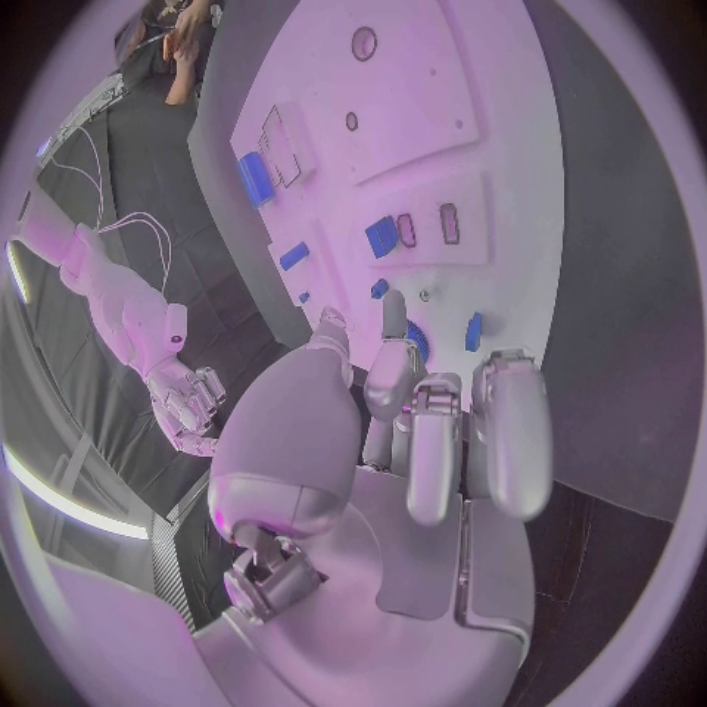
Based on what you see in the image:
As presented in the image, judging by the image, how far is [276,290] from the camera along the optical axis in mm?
444

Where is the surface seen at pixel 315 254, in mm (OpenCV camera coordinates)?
(-52, -104, 236)

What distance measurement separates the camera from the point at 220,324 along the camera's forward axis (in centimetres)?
93.8

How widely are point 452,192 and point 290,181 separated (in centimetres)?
16.2

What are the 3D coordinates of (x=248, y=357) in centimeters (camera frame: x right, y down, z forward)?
(-68.0, 0.2, 113.9)

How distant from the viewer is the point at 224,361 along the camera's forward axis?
1.003 metres

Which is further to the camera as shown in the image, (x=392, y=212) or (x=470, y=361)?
(x=470, y=361)

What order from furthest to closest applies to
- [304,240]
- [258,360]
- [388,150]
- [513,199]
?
[258,360] > [304,240] > [388,150] > [513,199]

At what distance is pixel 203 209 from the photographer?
71.7cm

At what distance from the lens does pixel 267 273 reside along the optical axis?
16.47 inches

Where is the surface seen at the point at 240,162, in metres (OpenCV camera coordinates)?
(-0.155, -0.209, 0.192)

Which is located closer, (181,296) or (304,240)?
(304,240)

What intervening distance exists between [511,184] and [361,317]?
213 mm

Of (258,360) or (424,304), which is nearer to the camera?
(424,304)

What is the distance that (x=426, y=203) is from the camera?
0.122 m

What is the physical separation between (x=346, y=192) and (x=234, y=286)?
106.0 cm

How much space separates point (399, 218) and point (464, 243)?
0.053 m

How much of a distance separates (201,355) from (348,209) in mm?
1085

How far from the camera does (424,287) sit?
0.575 feet

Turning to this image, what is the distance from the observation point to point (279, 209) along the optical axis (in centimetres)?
24.9

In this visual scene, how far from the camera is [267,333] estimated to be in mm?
1228

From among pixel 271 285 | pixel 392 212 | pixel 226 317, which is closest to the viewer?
pixel 392 212

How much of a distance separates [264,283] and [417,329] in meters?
0.417
